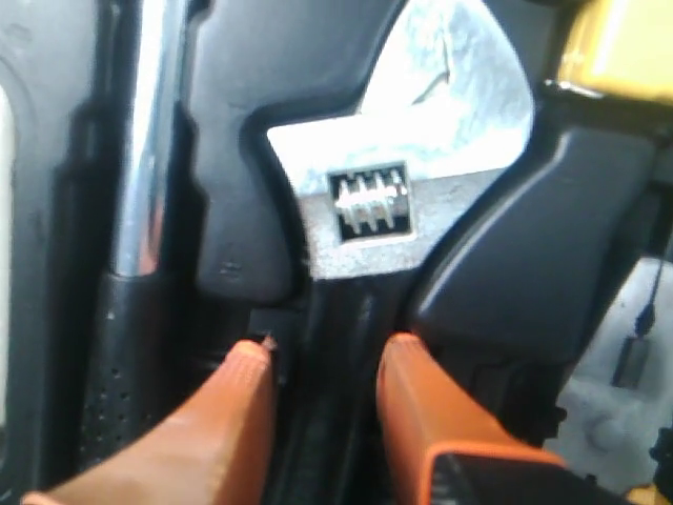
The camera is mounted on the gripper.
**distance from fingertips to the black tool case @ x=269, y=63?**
6.8 cm

